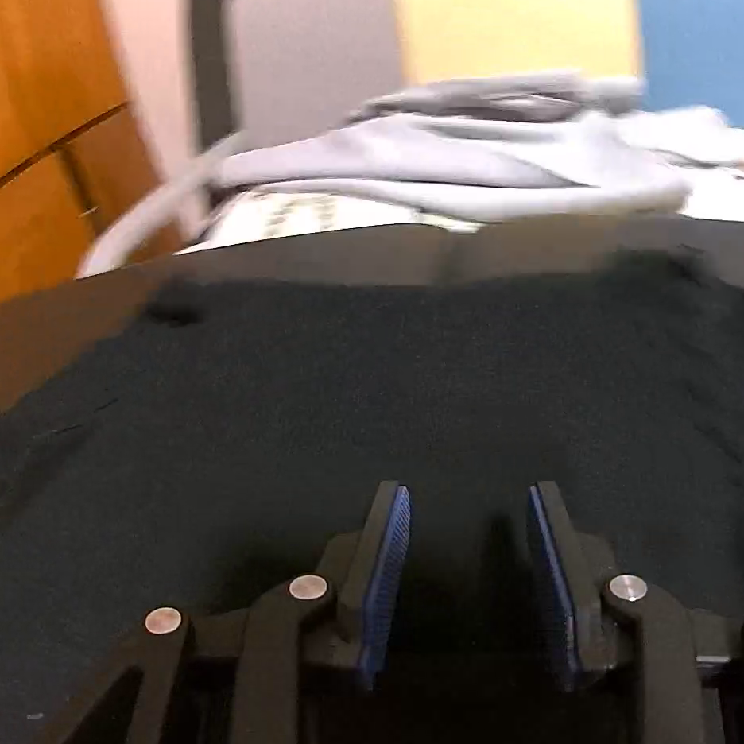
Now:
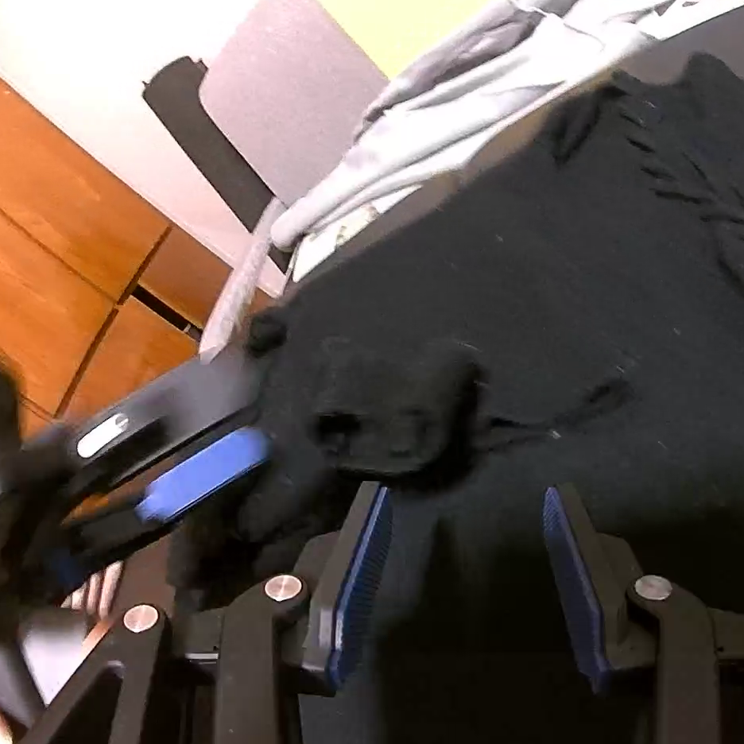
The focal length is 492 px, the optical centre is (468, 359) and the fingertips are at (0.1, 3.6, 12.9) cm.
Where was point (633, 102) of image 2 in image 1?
[697, 292]
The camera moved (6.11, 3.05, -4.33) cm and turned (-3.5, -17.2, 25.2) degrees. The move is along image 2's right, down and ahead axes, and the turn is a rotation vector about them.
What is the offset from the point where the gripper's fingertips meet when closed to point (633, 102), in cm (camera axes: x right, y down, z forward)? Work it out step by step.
Match in image 1: (697, 292)
Lens distortion: large, but it mostly cancels out here
With the camera's turn undone = (697, 292) rotated by (3.5, 17.2, -25.2) degrees = (839, 96)
Parallax in x = 839 - 633 = 206 px
Pixels from centre = 839 - 468 = 371 px
Depth = (focal length * move right - pixels from centre * move ahead) / parallax = (492 * 6.11 - 371 * (-4.33)) / 206 = (3006.12 - (-1606.43)) / 206 = 4612.55 / 206 = 22.4 cm
Right of the camera ~ 8.7 cm
Down from the camera ~ -13.6 cm
From the fingertips = (right, down, depth) - fingertips = (8.7, -13.6, 22.4) - (0.1, 3.6, 12.9) = (8.6, -17.2, 9.5) cm
Between the fingers? no
